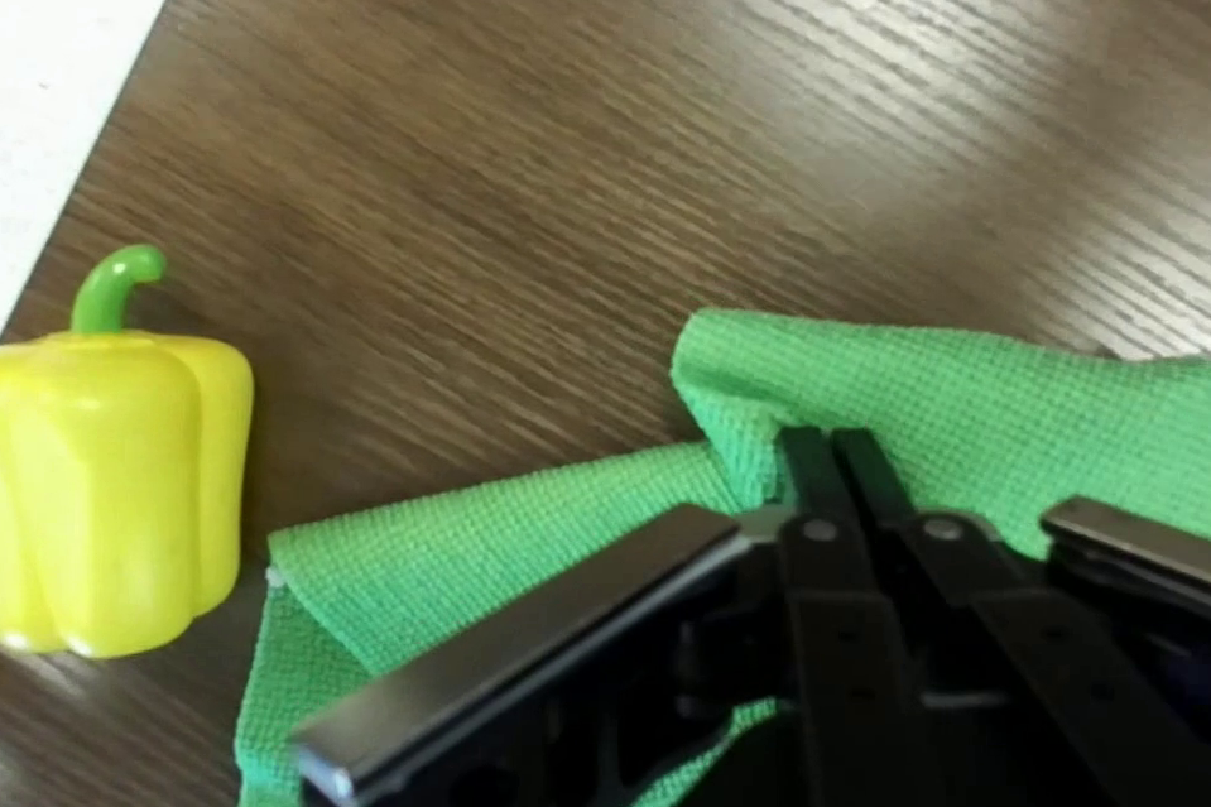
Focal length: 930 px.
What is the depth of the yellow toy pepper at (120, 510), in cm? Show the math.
True size ≈ 6.5 cm
Endpoints: (72, 309), (153, 649)
Size in pixels = sqrt((153 - 72)^2 + (649 - 309)^2) = 350 px
Distance = focal length * true size / size in pixels = 930 * 6.5 / 350 = 17.3 cm
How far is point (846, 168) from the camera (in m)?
0.19
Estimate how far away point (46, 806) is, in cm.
20.6
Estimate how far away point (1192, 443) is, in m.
0.17
